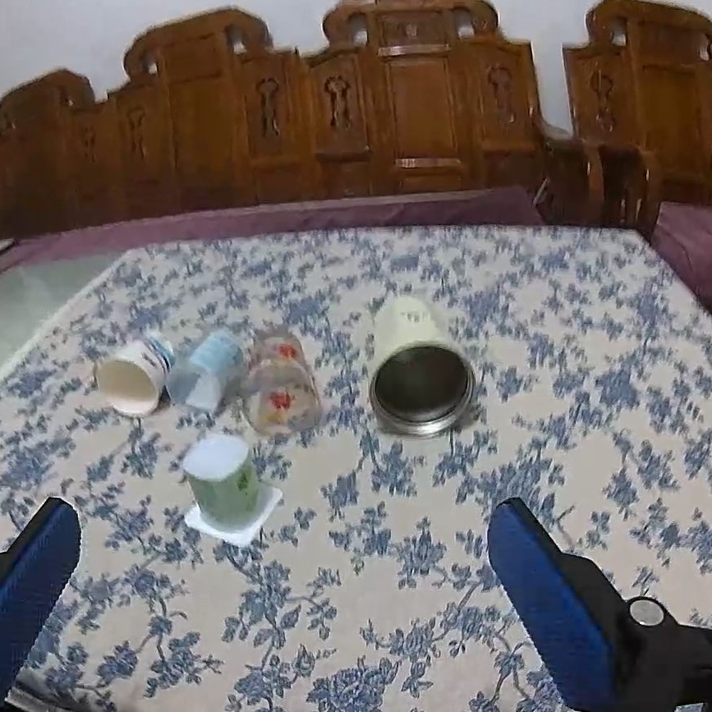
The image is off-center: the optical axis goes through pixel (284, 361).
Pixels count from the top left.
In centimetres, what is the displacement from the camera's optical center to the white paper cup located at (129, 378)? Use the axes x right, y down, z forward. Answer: -15.9, 1.5, 50.6
